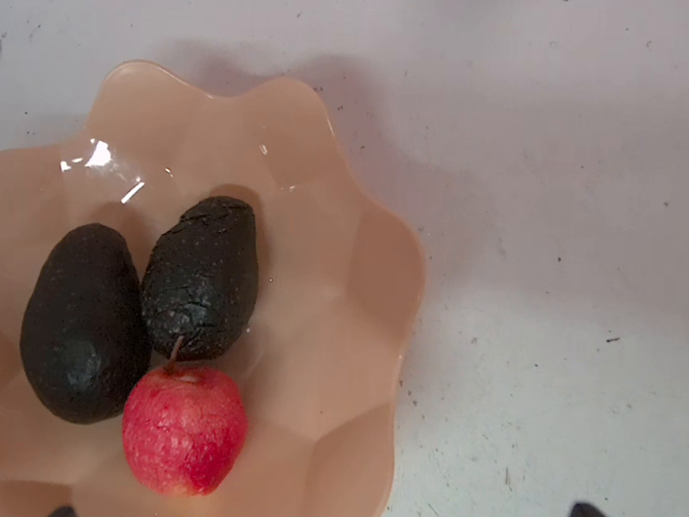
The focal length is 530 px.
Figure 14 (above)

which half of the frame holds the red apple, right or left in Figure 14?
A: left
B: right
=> A
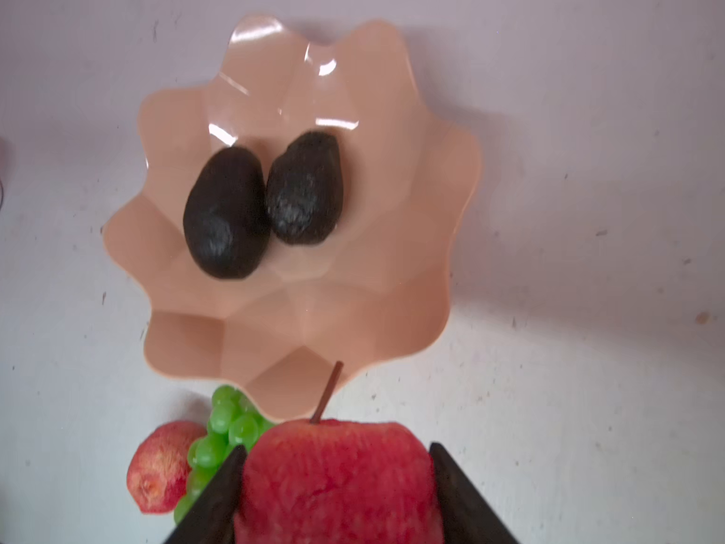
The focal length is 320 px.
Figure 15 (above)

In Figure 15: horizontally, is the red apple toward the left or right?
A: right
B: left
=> B
